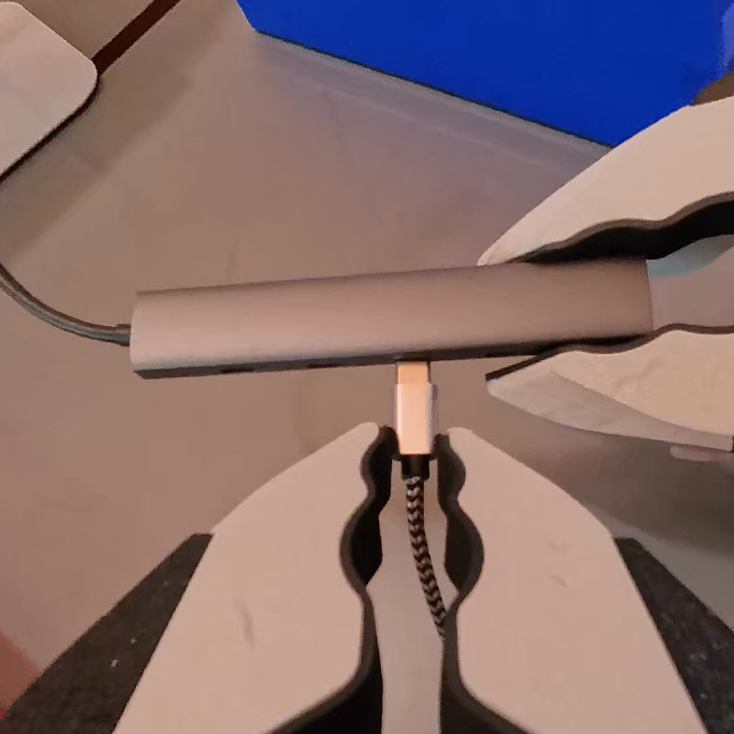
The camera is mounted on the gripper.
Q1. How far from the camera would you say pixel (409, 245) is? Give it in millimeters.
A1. 297 mm

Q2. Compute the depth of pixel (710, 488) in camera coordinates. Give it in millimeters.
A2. 199 mm

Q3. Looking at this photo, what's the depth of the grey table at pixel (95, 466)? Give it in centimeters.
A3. 28.4 cm

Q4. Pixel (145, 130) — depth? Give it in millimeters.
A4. 398 mm

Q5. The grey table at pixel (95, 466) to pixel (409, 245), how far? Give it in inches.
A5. 7.0 in

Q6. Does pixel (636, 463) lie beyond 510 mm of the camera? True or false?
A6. False

